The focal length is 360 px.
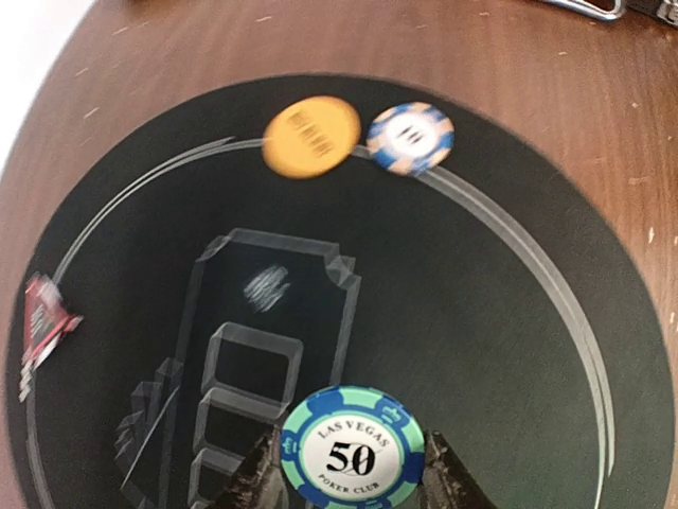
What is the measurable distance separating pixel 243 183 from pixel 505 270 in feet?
0.47

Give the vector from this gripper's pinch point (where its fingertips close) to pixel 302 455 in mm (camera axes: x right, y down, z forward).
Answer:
(-13, -4, -10)

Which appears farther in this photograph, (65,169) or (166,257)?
(65,169)

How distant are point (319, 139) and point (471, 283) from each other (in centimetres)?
10.7

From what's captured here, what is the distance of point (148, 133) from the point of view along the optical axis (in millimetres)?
211

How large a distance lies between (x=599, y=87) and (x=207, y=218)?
0.829 feet

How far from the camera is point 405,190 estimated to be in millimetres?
172

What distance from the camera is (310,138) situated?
0.18 metres

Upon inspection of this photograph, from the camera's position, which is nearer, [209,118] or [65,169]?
[209,118]

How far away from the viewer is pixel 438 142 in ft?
0.54

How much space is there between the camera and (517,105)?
17.4 centimetres

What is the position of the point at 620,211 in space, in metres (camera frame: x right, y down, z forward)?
(0.146, -0.029, 0.152)

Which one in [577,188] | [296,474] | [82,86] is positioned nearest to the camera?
[296,474]

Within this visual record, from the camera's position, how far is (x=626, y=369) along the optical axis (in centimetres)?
13.5

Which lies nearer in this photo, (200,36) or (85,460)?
(85,460)

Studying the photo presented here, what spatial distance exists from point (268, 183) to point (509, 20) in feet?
0.64

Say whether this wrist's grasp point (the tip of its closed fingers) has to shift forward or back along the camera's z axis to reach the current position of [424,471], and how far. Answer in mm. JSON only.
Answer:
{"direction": "back", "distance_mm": 21}

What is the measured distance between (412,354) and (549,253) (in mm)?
82

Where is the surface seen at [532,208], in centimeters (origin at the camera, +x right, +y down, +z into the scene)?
(9.1, -2.8, 15.9)

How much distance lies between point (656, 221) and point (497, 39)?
0.15 meters

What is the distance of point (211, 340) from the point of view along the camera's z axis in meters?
0.17

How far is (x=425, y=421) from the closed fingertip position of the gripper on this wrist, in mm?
66

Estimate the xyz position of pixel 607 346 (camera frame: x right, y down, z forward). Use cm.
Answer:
(12.6, 3.9, 13.9)

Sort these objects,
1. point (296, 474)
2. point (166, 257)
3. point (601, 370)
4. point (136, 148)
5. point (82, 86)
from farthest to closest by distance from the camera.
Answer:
point (82, 86) > point (136, 148) > point (166, 257) > point (601, 370) > point (296, 474)

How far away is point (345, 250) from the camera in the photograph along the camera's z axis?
0.17m

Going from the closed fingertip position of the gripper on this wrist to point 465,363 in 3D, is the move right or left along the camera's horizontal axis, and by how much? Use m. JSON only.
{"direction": "right", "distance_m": 0.052}

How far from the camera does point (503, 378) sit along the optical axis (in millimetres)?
146
